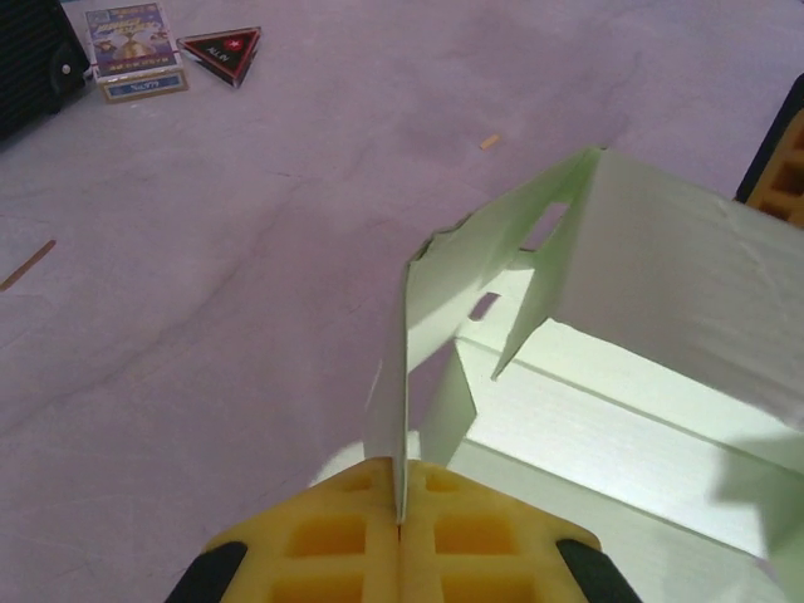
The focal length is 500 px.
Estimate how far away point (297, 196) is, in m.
0.33
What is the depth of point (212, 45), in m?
0.39
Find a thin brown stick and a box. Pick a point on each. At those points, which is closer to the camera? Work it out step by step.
Thin brown stick: at (48, 245), depth ≈ 29.2 cm
Box: at (135, 57), depth ≈ 35.7 cm
Depths: 29.2 < 35.7
Answer: thin brown stick
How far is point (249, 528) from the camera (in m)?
0.07
